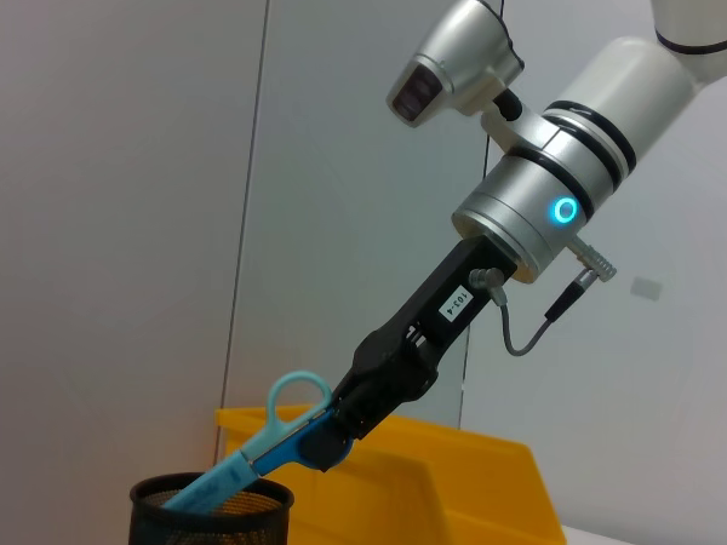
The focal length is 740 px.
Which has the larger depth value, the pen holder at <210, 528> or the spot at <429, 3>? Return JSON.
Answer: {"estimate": "spot at <429, 3>"}
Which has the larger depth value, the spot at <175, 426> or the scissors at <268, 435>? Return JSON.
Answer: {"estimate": "spot at <175, 426>"}
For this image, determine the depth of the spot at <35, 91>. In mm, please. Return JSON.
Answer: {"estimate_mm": 440}
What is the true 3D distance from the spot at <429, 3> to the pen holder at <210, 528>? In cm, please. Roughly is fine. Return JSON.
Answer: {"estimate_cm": 62}
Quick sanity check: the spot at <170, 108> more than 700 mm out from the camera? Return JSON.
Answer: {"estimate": false}
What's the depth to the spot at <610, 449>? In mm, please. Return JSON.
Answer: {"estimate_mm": 811}
